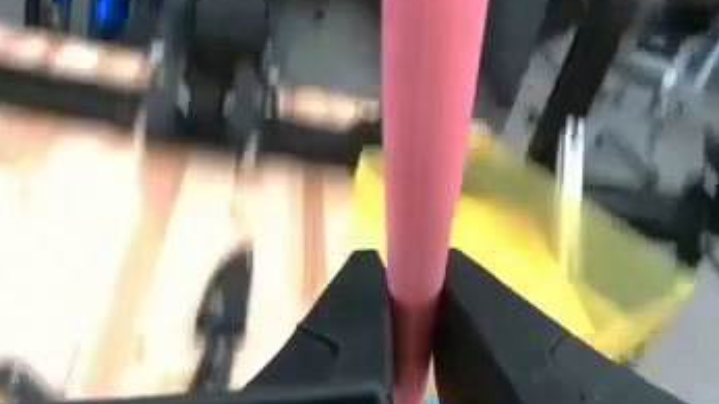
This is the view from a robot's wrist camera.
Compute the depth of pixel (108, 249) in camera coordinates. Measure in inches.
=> 20.2
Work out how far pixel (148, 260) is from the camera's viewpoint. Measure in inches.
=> 20.3
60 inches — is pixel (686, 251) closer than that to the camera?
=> Yes
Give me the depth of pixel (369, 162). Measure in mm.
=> 595
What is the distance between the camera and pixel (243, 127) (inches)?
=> 26.7
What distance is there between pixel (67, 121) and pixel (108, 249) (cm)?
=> 20.1
